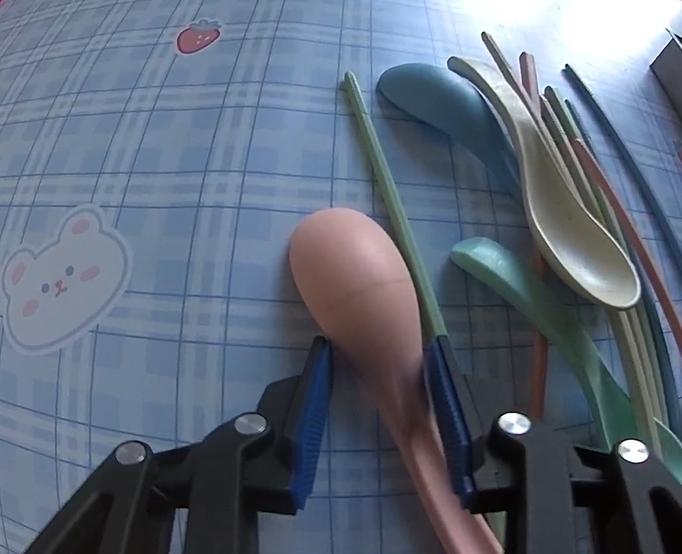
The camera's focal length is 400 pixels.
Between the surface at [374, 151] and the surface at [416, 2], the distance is 13.3 cm.
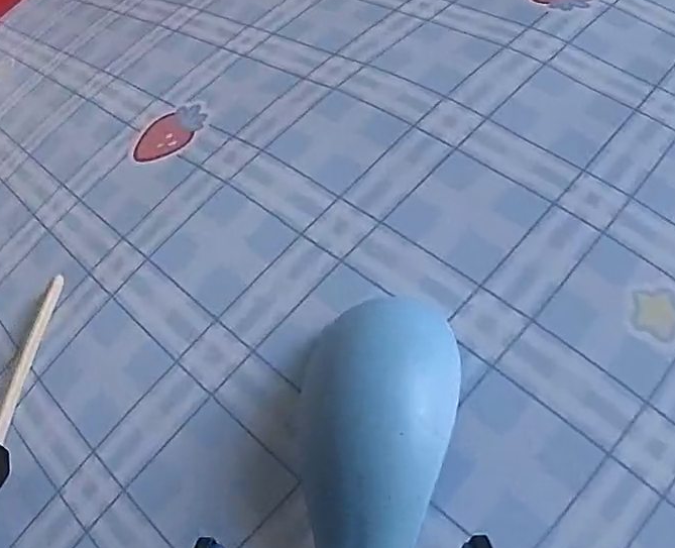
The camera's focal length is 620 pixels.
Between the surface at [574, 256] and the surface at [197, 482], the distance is 11.4 cm.
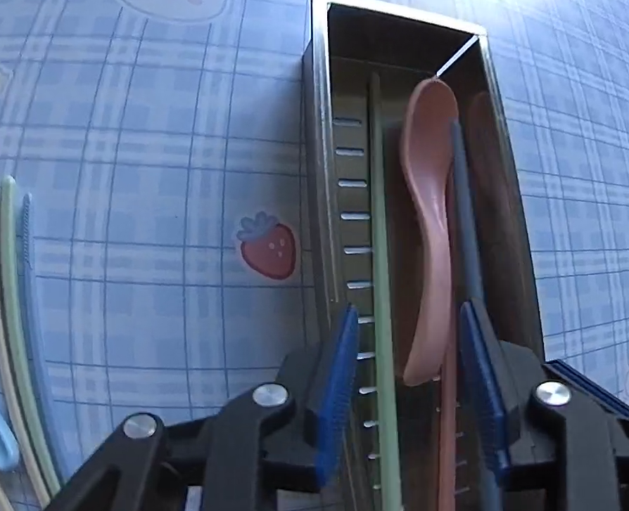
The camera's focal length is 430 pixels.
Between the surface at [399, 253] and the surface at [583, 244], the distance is 13.8 cm.
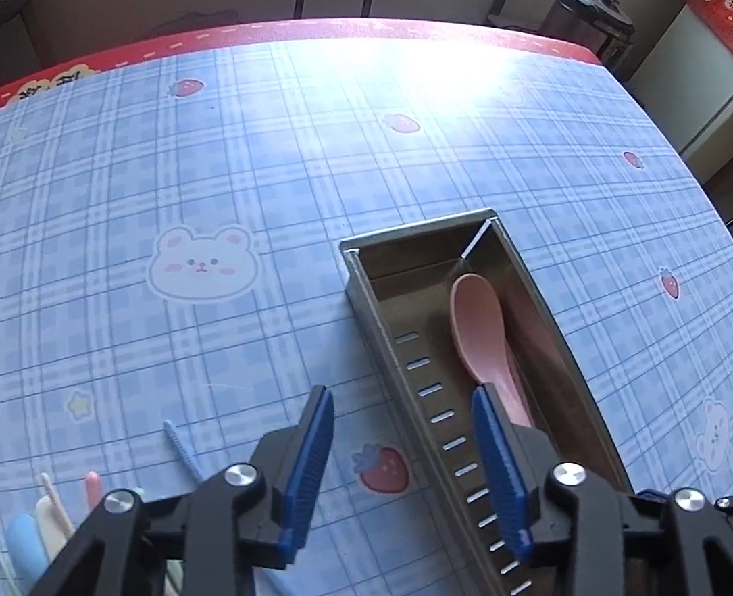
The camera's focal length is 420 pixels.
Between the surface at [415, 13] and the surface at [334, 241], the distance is 123.6 cm.
